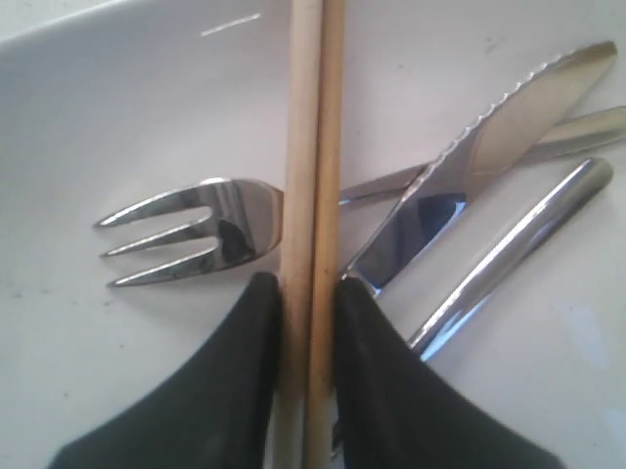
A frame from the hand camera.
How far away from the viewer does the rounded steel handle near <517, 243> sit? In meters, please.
Roughly 0.140 m from the viewpoint.
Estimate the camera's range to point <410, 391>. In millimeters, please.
Somewhere near 82 mm.
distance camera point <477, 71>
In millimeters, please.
Its depth is about 151 mm.
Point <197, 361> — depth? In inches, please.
Roughly 3.5 in from the viewpoint.
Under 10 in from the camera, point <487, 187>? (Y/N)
Y
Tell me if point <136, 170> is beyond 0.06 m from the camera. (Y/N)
Y
